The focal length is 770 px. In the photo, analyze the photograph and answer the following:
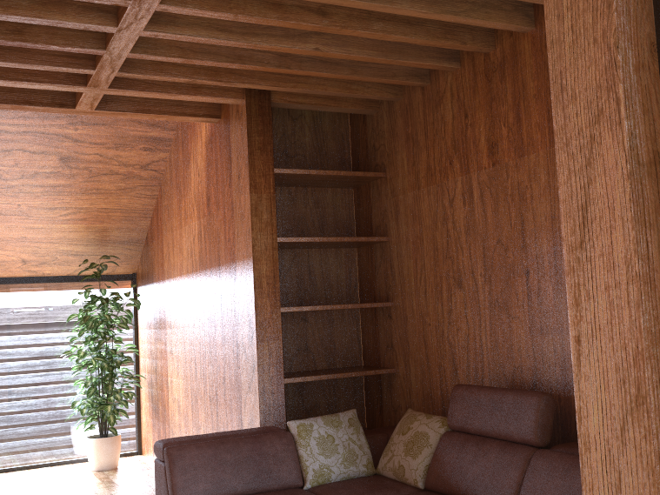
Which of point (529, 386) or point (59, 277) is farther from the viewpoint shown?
point (59, 277)

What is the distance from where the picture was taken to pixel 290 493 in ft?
11.4

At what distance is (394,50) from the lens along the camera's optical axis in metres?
3.66

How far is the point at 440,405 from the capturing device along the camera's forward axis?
4.01 metres

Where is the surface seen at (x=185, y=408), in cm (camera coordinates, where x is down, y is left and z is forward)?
(111, 100, 536)

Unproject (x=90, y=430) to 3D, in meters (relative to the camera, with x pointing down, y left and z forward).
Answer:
(1.53, 2.01, 6.54)

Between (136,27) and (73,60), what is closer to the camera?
(136,27)

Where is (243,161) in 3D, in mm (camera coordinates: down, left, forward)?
(-468, 468, 4210)

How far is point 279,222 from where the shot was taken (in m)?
4.64

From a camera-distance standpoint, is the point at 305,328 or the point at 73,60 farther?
the point at 305,328

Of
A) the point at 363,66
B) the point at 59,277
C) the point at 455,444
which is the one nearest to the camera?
the point at 455,444

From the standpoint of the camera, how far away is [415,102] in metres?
4.20

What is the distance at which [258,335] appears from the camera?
407cm

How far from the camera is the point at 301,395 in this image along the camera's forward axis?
4.59 metres

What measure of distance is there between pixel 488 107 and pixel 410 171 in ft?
2.43

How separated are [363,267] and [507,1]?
1.98 meters

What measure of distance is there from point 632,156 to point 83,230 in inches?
230

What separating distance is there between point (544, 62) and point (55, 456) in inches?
201

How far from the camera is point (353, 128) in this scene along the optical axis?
487cm

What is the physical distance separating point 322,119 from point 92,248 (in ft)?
8.39

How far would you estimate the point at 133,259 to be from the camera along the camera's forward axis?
6631 millimetres

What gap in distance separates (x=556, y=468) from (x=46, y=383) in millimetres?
4840

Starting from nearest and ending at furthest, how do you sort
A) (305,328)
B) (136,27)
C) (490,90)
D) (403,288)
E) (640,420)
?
(640,420)
(136,27)
(490,90)
(403,288)
(305,328)
